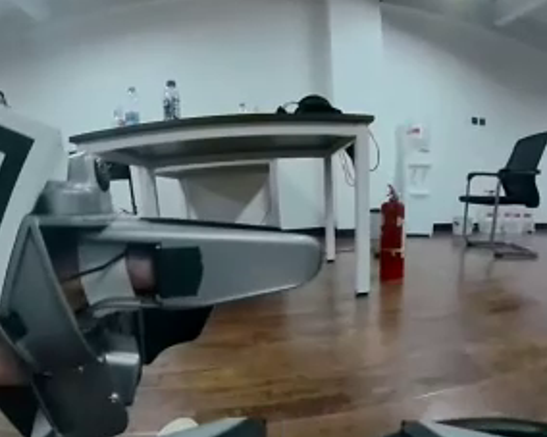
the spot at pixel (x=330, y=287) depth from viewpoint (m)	1.3
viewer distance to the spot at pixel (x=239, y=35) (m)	2.8
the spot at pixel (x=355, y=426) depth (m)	0.4
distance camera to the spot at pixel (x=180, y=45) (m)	2.8
